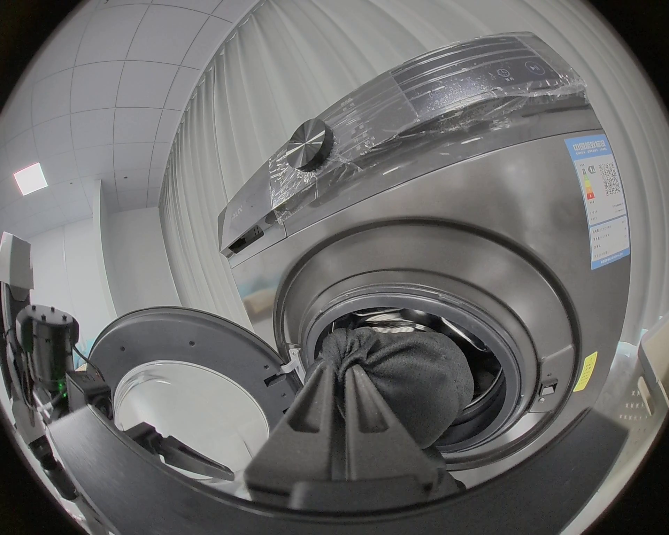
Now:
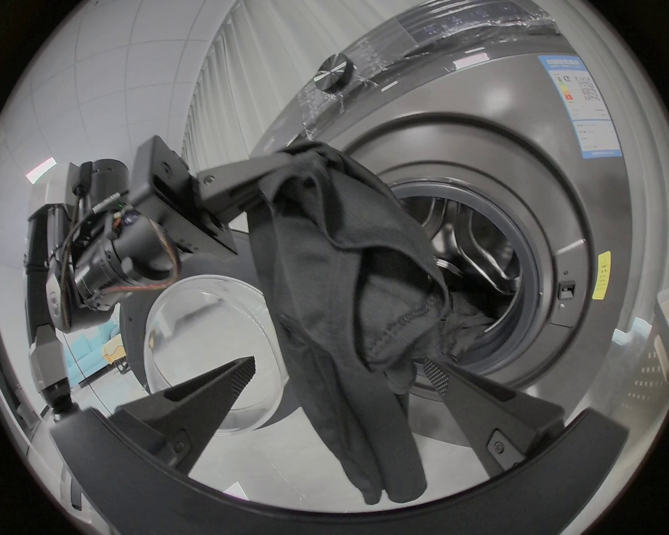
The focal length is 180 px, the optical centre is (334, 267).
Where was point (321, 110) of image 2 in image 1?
[292, 191]
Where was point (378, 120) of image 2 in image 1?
[357, 217]
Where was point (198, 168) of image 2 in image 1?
[177, 200]
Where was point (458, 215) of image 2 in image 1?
hidden
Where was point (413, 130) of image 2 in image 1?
[397, 234]
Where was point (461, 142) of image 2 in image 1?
[453, 255]
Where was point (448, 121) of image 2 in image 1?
[441, 229]
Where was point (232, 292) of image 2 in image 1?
[198, 382]
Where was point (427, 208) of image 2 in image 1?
hidden
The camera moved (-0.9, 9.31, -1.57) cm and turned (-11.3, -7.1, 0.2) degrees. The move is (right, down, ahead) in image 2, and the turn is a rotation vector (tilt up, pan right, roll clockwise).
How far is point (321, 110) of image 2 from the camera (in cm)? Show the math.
Same point in image 1: (292, 191)
Lens distortion: too large to triangulate
Estimated depth ≈ 20.4 cm
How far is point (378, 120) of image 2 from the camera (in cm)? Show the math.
Same point in image 1: (357, 217)
Lens distortion: too large to triangulate
Estimated depth ≈ 17.7 cm
